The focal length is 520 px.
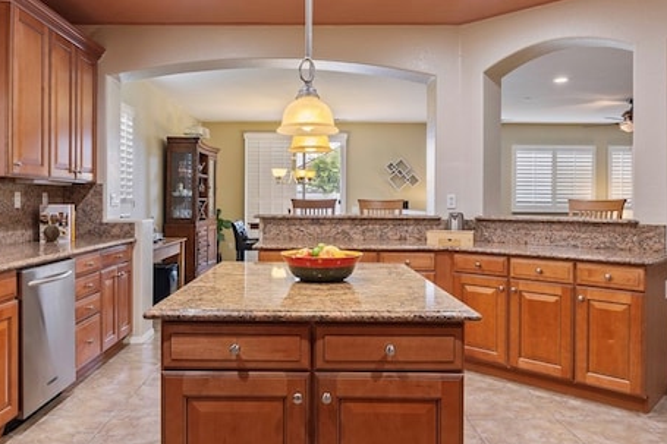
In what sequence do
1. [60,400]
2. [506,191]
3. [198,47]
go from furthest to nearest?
[506,191]
[198,47]
[60,400]

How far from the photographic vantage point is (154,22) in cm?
406

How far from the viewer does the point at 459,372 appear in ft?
5.49

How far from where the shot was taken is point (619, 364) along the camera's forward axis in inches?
124

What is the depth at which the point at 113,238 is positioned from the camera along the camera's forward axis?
13.6ft

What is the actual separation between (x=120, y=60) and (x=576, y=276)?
12.1ft

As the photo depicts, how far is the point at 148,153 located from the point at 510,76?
172 inches

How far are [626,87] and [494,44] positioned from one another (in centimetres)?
364

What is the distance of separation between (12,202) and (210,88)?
3.42 meters

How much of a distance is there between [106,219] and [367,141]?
584 cm

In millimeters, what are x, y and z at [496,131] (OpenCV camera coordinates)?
(1302, -734, 4270)

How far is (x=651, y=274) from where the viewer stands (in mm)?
3111

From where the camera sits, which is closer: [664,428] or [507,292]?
[664,428]

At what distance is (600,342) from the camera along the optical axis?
321 centimetres

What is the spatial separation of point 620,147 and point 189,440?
33.7ft

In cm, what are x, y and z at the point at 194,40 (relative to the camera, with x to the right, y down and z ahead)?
(-113, -147, 413)

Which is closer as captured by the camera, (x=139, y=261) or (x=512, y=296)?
(x=512, y=296)

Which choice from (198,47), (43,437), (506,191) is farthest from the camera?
(506,191)

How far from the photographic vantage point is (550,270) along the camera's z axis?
337cm

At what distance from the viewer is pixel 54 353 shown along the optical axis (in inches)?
116

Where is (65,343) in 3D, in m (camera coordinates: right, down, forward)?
(-1.58, 0.72, 3.03)

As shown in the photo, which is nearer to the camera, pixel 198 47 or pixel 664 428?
pixel 664 428

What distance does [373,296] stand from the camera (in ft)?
6.20
